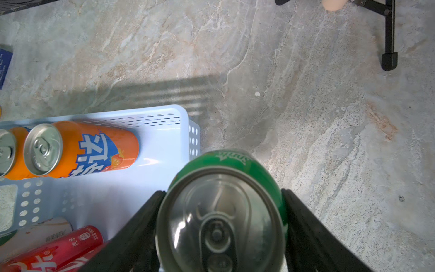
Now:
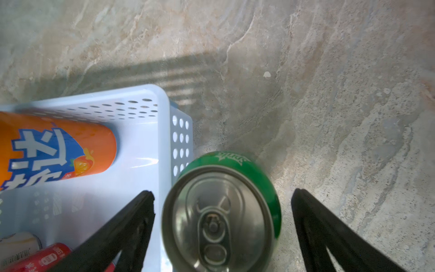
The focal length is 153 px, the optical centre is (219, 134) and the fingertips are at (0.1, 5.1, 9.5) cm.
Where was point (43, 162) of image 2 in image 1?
[95, 157]
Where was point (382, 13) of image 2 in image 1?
[340, 51]
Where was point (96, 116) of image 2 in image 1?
[126, 124]
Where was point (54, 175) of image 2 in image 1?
[99, 167]
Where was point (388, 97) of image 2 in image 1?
[344, 113]
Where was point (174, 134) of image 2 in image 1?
[189, 139]
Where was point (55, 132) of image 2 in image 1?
[101, 136]
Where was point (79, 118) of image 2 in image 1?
[113, 125]
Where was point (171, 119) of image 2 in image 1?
[189, 129]
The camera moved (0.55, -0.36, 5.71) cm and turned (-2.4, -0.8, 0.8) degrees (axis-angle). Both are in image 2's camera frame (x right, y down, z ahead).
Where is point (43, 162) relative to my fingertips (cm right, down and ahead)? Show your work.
In image 1: (95, 157)
Lens distortion: small
Without the rotation = (95, 157) rotated by (2.4, 0.8, -0.8) degrees = (99, 152)
Disparity in x = 99 - 43 = 56 px
Pixels from centre = 99 - 219 = -120 px
Depth = (focal length × move right - pixels from centre × move ahead) / disparity = (153 × 0.55 - (-120) × 5.71) / 56 = (84.15 - (-685.2)) / 56 = 769.35 / 56 = 13.7 cm
Right of the camera ≈ -15.9 cm
Down from the camera ≈ 2.3 cm
Offset = (right, down, depth) - fingertips = (-15.9, 2.3, 13.7) - (0.1, 5.1, 9.5) = (-16.0, -2.8, 4.2) cm
Between the fingers? no
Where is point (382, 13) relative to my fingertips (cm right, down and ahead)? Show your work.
In image 1: (340, 51)
Lens distortion: small
Without the rotation = (340, 51) rotated by (2.4, 0.8, -0.8) degrees = (345, 40)
Disparity in x = 345 - 382 = -37 px
Pixels from centre = 345 - 219 = 126 px
Depth = (focal length × move right - pixels from centre × move ahead) / disparity = (153 × 0.55 - 126 × 5.71) / (-37) = (84.15 - 719.46) / (-37) = -635.31 / (-37) = 17.2 cm
Right of the camera ≈ 18.4 cm
Down from the camera ≈ -12.8 cm
Offset = (right, down, depth) - fingertips = (18.4, -12.8, 17.2) - (0.1, 5.1, 9.5) = (18.3, -17.9, 7.7) cm
Between the fingers? no
